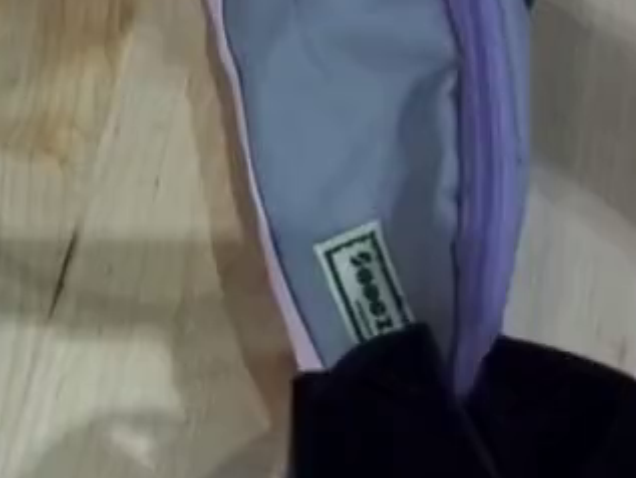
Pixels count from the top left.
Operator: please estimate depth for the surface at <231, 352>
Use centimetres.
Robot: The surface at <231, 352> sits about 25.4 cm away.
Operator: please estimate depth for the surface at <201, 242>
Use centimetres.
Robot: The surface at <201, 242> sits about 25.8 cm away.
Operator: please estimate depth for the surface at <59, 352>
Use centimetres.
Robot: The surface at <59, 352> sits about 24.0 cm away.
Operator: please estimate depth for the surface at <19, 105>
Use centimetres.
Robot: The surface at <19, 105> sits about 25.2 cm away.
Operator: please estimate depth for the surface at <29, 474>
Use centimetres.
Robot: The surface at <29, 474> sits about 23.1 cm away.
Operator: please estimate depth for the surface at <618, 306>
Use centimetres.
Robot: The surface at <618, 306> sits about 29.2 cm away.
